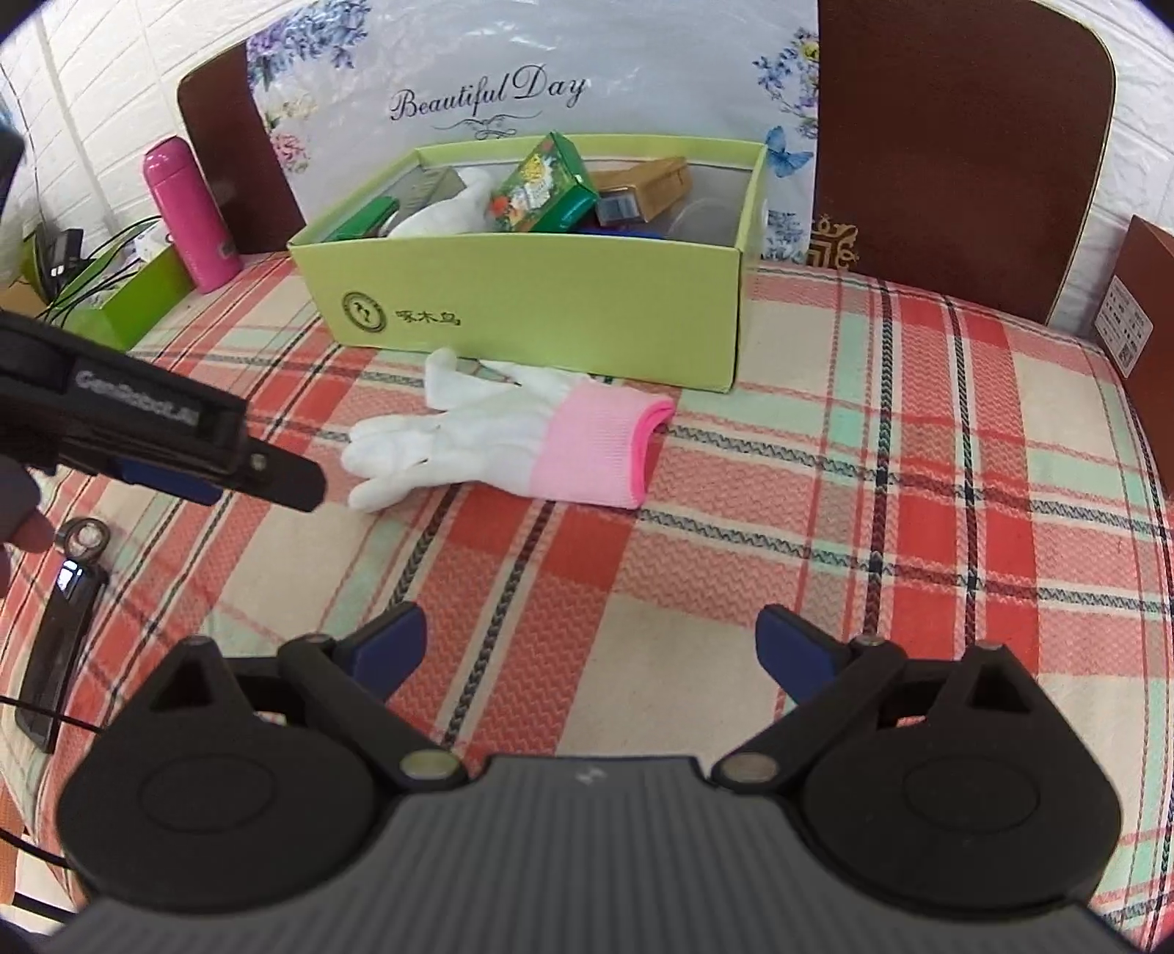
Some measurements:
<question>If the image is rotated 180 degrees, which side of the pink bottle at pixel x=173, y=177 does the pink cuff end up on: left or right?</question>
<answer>Left.</answer>
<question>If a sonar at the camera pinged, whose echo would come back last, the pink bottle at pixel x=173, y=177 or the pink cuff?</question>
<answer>The pink bottle.</answer>
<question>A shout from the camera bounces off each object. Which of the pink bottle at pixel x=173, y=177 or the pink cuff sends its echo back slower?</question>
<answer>The pink bottle.</answer>
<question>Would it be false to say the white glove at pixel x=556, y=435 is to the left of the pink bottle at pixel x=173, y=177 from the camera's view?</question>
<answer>Yes.</answer>
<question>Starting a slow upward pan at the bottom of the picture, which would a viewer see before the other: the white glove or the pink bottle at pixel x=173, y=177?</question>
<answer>The white glove.</answer>
